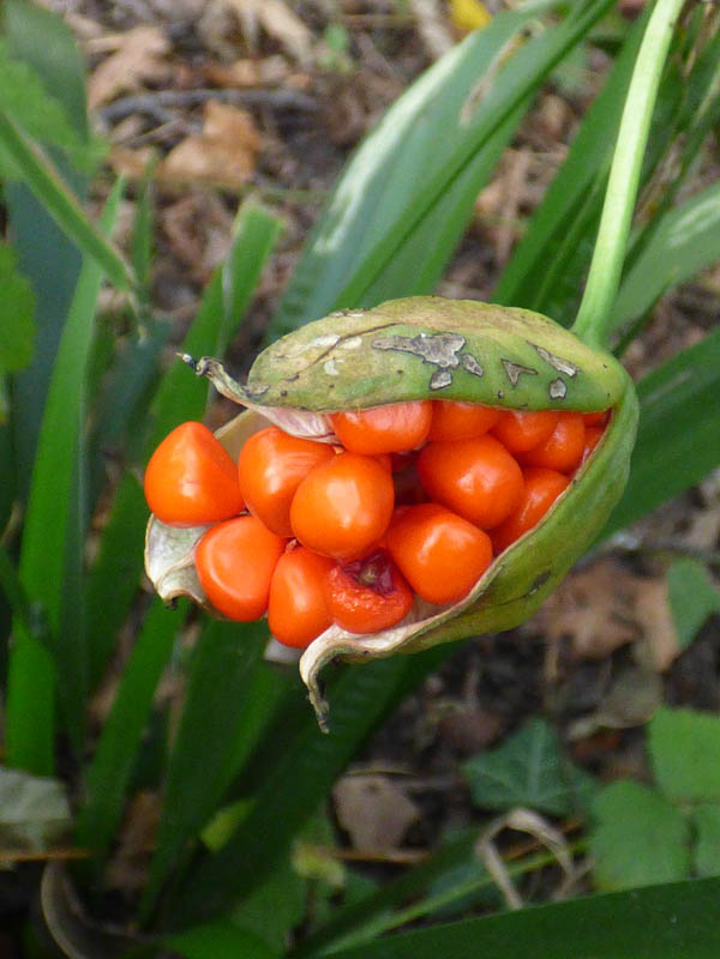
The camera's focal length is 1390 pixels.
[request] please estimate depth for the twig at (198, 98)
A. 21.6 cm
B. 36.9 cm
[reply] B.
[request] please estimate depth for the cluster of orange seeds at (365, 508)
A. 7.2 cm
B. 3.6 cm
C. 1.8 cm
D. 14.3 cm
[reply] D.
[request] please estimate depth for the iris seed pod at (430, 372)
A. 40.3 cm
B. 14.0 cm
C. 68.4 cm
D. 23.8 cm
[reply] B.
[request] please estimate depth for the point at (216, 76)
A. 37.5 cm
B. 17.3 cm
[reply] A.
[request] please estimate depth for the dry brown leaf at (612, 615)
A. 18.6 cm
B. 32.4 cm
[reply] B.
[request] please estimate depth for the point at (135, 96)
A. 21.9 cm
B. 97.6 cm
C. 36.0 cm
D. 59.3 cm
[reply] C.
